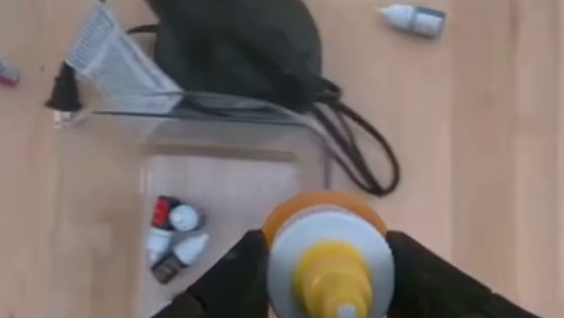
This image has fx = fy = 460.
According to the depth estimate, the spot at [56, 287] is thirty-six centimetres from the camera.
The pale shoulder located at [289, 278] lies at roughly nine centimetres from the camera.
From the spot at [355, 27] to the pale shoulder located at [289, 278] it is thirty-two centimetres.
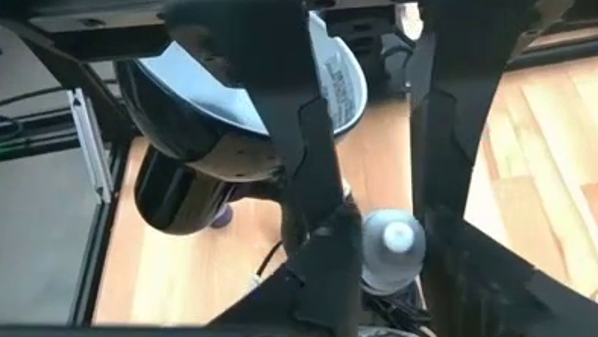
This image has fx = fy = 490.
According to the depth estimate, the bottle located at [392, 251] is ten centimetres from the camera.
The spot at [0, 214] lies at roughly one hundred ninety-seven centimetres from the camera.
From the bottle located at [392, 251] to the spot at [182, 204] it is twenty-one centimetres.
